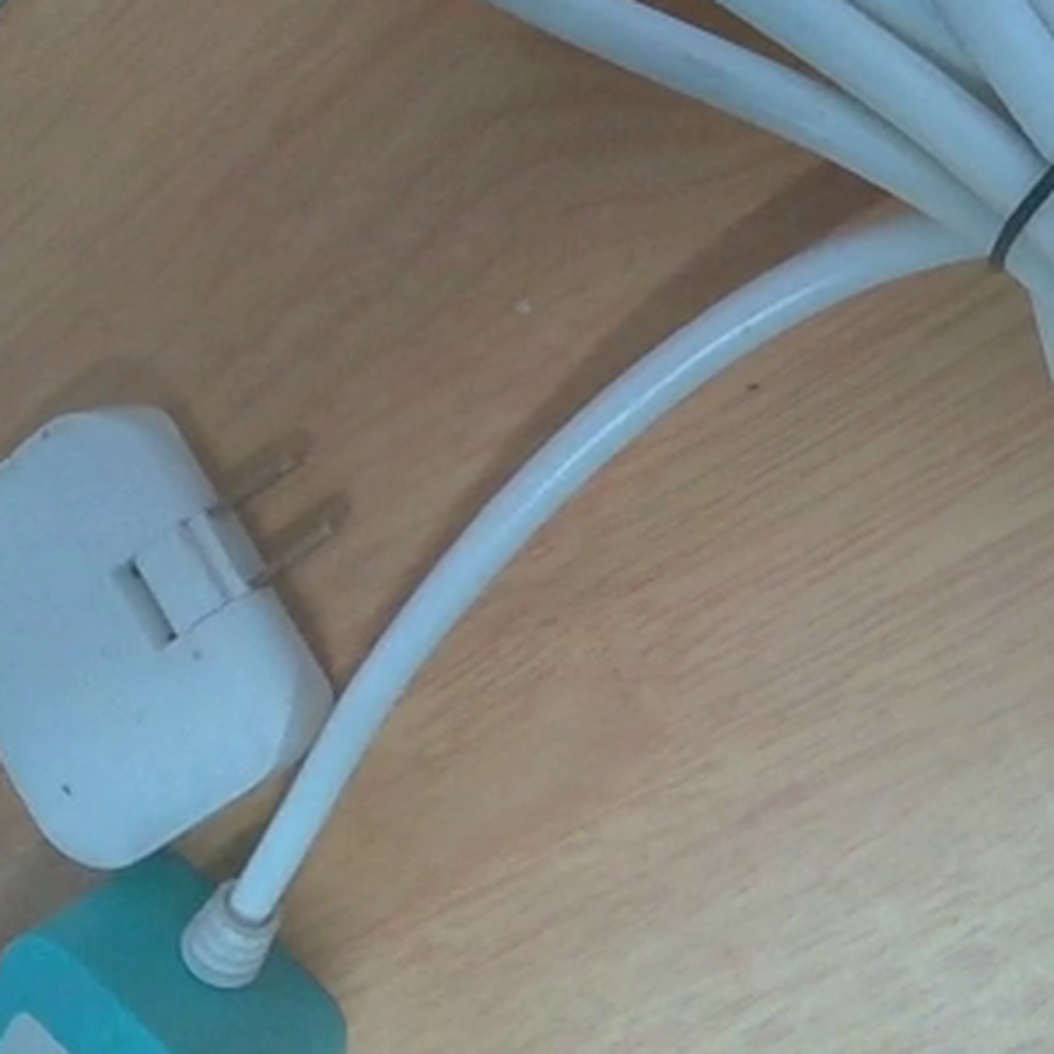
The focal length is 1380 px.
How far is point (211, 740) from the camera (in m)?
0.211
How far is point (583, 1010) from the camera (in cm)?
20.9
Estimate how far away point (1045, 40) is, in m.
0.131
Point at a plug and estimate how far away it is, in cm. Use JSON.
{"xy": [117, 639], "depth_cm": 21.5}
